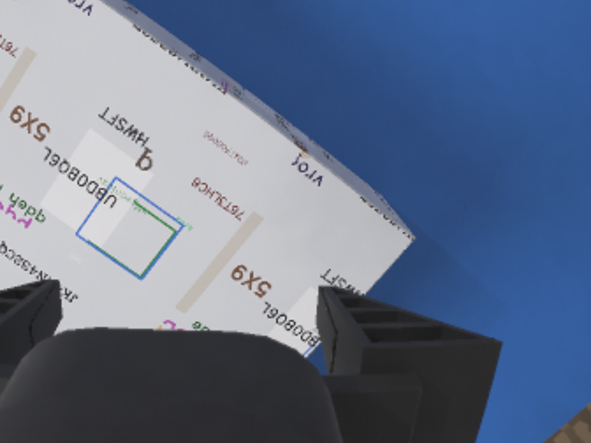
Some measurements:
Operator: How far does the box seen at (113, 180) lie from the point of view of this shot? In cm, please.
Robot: I'd say 20.2 cm.
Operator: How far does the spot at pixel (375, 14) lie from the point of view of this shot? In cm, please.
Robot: I'd say 24.8 cm.
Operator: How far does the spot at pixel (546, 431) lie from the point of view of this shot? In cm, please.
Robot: I'd say 34.1 cm.
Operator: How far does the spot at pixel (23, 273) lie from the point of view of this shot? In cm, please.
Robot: I'd say 21.1 cm.
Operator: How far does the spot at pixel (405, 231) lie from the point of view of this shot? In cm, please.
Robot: I'd say 22.0 cm.
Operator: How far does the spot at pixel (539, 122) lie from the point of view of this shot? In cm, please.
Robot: I'd say 27.2 cm.
